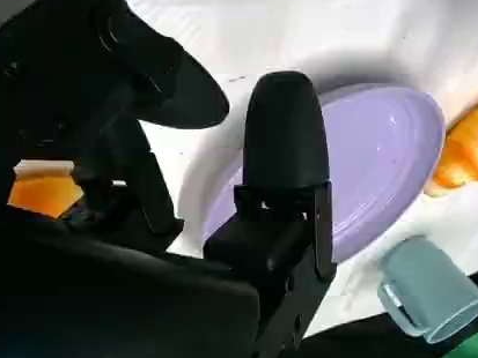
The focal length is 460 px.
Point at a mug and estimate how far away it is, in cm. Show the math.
Location: (442, 300)
Edges: (387, 254), (460, 329)
Span in pixels = √((460 - 387)² + (329 - 254)²) = 105 px
Actual span ≈ 11.0 cm
Depth = focal length × actual span / span in pixels = 460 × 11.0 / 105 = 48.2 cm
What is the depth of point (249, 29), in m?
0.22
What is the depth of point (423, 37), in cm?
28.3
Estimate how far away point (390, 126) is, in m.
0.33
